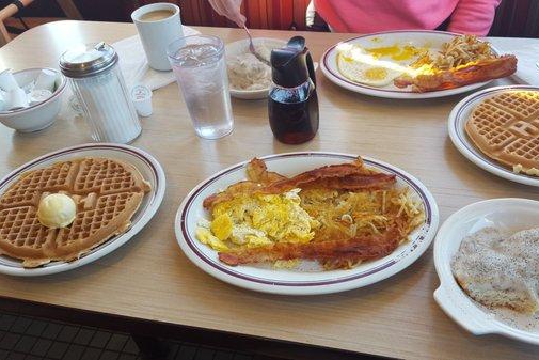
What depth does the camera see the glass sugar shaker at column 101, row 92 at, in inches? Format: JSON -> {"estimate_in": 32.1}
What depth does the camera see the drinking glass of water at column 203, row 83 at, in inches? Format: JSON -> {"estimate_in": 32.6}
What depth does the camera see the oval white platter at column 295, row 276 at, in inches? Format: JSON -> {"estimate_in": 25.5}
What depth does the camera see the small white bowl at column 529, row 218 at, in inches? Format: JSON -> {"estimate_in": 26.5}
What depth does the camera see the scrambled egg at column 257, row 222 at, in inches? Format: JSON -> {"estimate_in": 27.9}
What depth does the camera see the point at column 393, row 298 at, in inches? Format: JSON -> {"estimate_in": 24.9}
